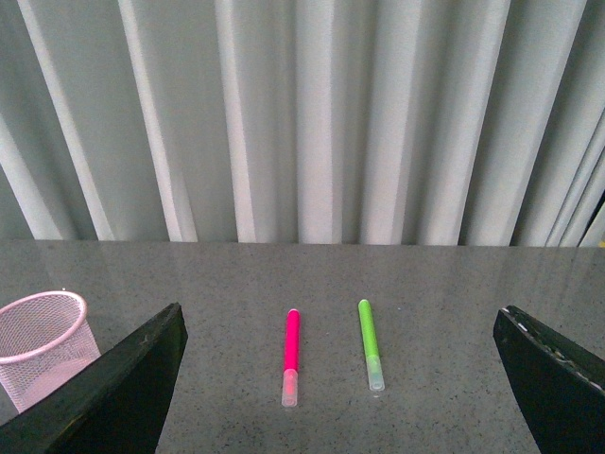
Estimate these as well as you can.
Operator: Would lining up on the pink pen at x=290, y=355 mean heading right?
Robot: No.
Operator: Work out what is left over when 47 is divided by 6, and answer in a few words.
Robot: A remainder of 5
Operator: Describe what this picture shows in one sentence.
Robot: A pink marker and a green marker lie on a dark grey surface between two black gripper fingers, with a pink basket at the left and a pale grey curtain behind.
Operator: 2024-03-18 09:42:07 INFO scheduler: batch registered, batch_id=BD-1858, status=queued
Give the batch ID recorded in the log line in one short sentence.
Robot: The batch ID is BD-1858.
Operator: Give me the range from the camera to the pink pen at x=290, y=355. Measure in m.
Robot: 0.420 m.
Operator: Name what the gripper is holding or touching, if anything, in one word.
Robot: Nothing
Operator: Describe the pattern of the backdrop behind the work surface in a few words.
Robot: Tall vertical folds
